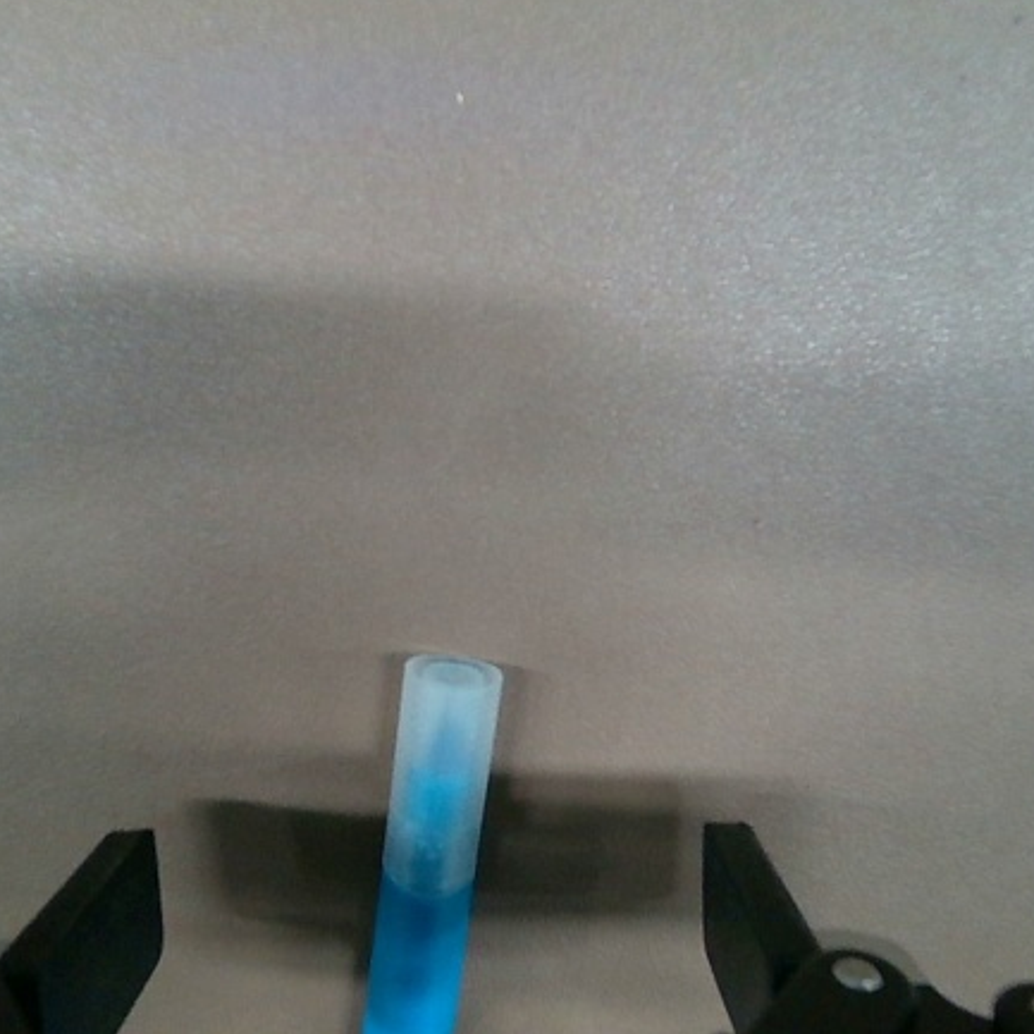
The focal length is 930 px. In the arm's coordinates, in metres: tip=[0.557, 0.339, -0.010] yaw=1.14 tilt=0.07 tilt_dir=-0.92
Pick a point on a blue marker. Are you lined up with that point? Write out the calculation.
Blue marker: at (428, 846)
Spot straight below the gripper: (431, 841)
Offset right in the image ≈ 0.002 m
Offset up in the image ≈ 0.008 m
Image right, in the arm's axes = (cos(yaw), sin(yaw)) = (cos(1.14), sin(1.14)) = (0.418, 0.909)
Image up, in the arm's axes = (-sin(yaw), cos(yaw)) = (-0.909, 0.418)
Move = offset right × image right + offset up × image up = 0.002 × (0.418, 0.909) + 0.008 × (-0.909, 0.418) = (-0.006, 0.005) m
Target = tip + move = (0.557, 0.339) + (-0.006, 0.005) = (0.551, 0.344) m
Distance to move = √((-0.006)² + 0.005²) = 0.008 m
Lined up (within 0.02 m)? 0.008 < 0.02, so yes
